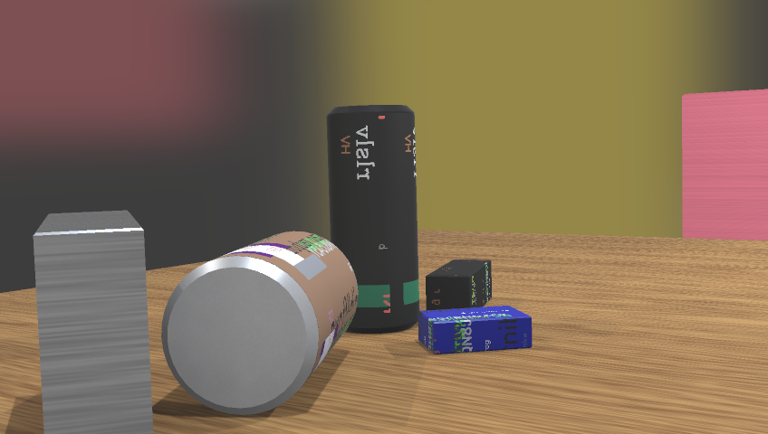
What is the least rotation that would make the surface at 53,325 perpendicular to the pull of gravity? 90°
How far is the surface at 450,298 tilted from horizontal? 90°
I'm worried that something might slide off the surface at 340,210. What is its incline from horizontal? 90°
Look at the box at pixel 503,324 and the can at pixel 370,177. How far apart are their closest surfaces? 1 inch
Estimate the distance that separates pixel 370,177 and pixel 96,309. 10 inches
